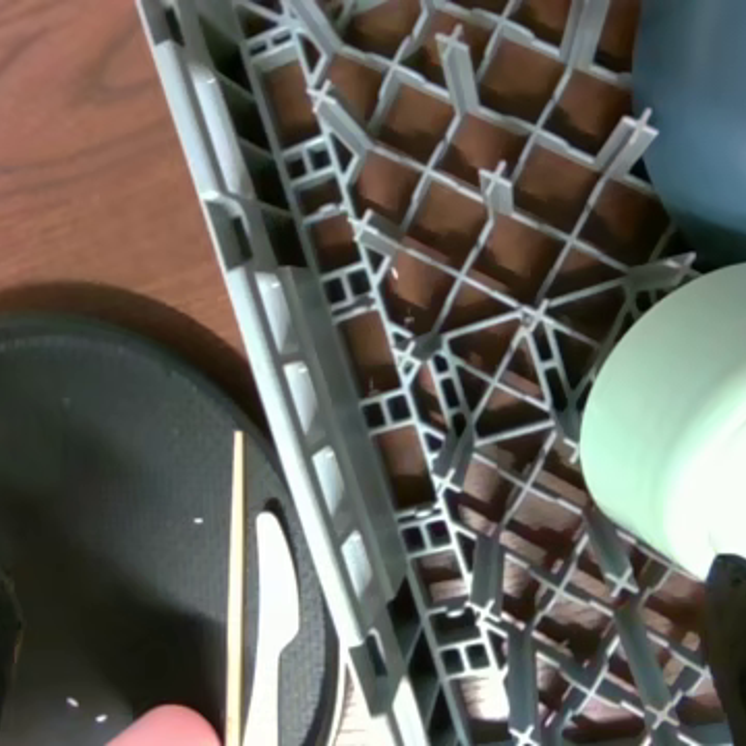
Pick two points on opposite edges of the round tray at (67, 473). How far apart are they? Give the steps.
True size ≈ 24.3 cm
Edge pixels: (35, 315), (169, 701)
Size in pixels = √((169 - 35)² + (701 - 315)²) = 409 px
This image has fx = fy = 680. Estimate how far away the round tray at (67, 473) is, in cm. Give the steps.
Distance from the camera = focal length × true size / size in pixels = 680 × 24.3 / 409 = 40.4 cm
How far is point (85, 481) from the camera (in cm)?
40.0
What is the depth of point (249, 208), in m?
0.287
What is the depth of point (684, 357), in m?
0.213
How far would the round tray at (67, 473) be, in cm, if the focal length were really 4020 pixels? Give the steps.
Distance from the camera = focal length × true size / size in pixels = 4020 × 24.3 / 409 = 238.8 cm
